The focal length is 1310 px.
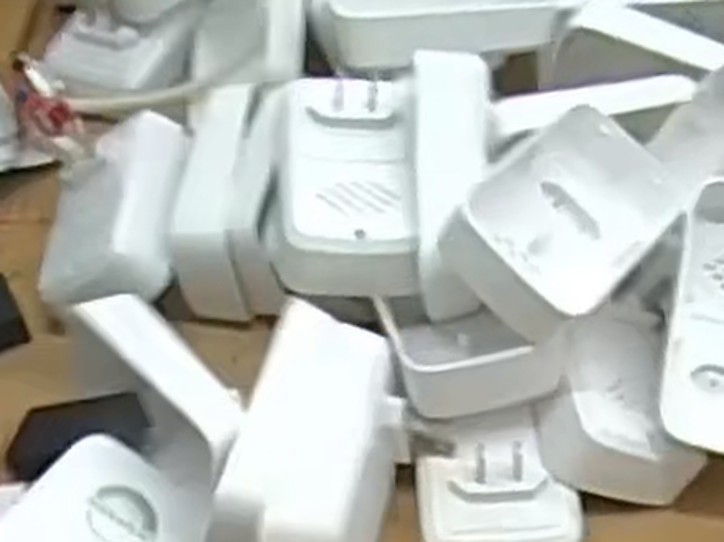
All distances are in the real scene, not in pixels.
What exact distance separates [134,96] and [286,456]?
0.819ft

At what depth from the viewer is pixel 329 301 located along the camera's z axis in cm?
49.3

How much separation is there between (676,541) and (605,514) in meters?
0.026

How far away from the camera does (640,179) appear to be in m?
0.492

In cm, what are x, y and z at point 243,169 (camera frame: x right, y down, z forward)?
(-4.7, -4.0, 52.4)

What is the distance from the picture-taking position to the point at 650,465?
1.478 ft

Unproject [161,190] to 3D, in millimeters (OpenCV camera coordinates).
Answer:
(-81, -32, 533)

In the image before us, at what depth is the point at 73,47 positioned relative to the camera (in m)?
0.629

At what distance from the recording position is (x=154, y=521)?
443 millimetres

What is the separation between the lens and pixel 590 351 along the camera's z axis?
46.6 centimetres

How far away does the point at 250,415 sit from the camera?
17.15 inches

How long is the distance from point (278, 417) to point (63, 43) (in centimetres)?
27.6

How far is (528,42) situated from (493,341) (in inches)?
5.92

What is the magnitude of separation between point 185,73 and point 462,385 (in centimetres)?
23.9

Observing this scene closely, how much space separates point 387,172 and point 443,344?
0.067m

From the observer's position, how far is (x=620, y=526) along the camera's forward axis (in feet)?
1.533

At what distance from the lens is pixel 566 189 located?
1.616 ft

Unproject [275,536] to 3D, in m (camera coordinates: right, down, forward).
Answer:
(-0.028, 0.085, 0.414)
